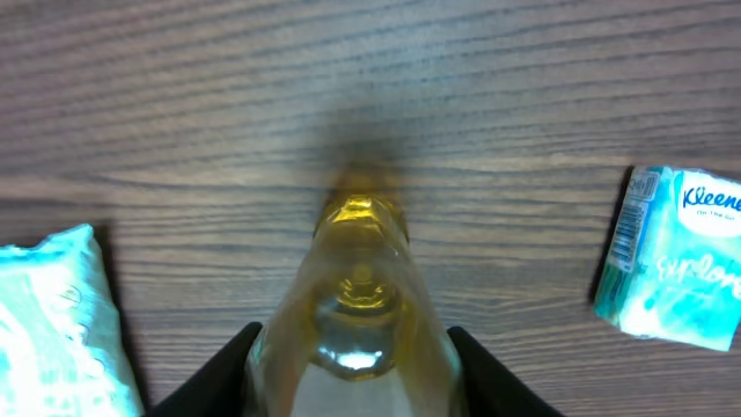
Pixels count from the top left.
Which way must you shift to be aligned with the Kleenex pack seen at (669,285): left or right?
Right.
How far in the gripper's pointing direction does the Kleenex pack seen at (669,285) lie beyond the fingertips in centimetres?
Around 6.3 centimeters.
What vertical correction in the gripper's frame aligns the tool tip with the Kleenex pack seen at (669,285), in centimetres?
Down 2.8 centimeters.
